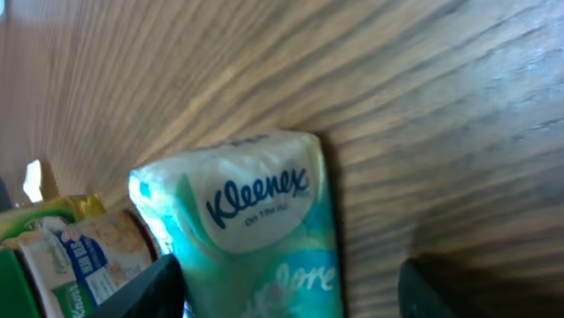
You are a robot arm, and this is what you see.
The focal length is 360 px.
Would the green lid need a longer hook than the teal packet at (232,199) to pull it in to the camera?
yes
If they were exactly equal in size, which would fill less of the frame: the teal packet at (232,199) or the green lid?
the green lid
If I drag the green lid straight away from the teal packet at (232,199), which way does it move in the image, left or right?
left
With y pointing up, when moving the mouse from the green lid to the teal packet at (232,199), is the vertical offset positive or negative?
positive
On which side of the green lid, right or left as the camera sees it, should a brace go so it doesn't tip when the gripper pushes it sideways?
left
